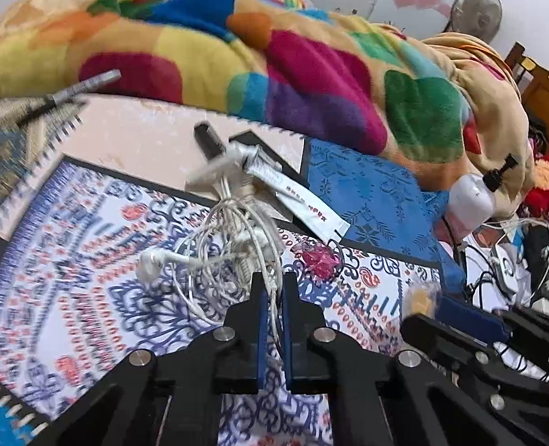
The distance between the lens and the spot at pixel (450, 25) is 1.052m.
The spot at pixel (305, 177) and the spot at pixel (198, 267) differ in depth, and the closer of them is the spot at pixel (198, 267).
The spot at pixel (446, 283) appears at a camera distance of 0.222m.
